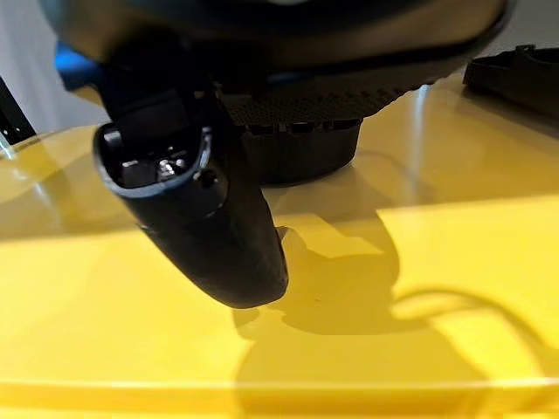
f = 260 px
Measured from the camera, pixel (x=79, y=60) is 5 centimetres away.
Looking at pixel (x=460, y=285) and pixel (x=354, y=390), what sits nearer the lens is pixel (x=354, y=390).
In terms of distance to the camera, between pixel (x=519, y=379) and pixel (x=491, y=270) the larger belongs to pixel (x=491, y=270).
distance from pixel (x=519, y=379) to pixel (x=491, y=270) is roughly 6 centimetres
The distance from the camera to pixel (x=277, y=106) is 6 centimetres.
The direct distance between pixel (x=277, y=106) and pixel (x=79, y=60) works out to 4 centimetres.
